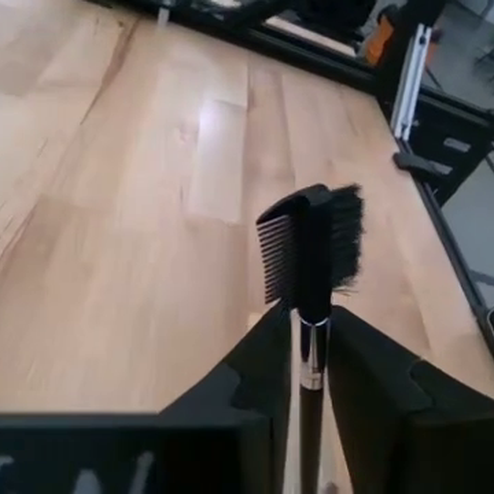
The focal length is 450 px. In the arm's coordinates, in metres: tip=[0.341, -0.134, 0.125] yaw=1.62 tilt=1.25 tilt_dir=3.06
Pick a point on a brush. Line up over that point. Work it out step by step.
Brush: at (310, 227)
Going straight down, the gripper lands at: (310, 328)
Offset right in the image ≈ -0.011 m
Offset up in the image ≈ 0.007 m
Image right, in the arm's axes = (cos(yaw), sin(yaw)) = (cos(1.62), sin(1.62)) = (-0.049, 0.999)
Image up, in the arm's axes = (-sin(yaw), cos(yaw)) = (-0.999, -0.049)
Move = offset right × image right + offset up × image up = -0.011 × (-0.049, 0.999) + 0.007 × (-0.999, -0.049) = (-0.006, -0.011) m
Target = tip + move = (0.341, -0.134) + (-0.006, -0.011) = (0.335, -0.145) m
Distance to move = √((-0.006)² + (-0.011)²) = 0.013 m
Lined up before moving (within 0.02 m)? 0.013 < 0.02, so yes
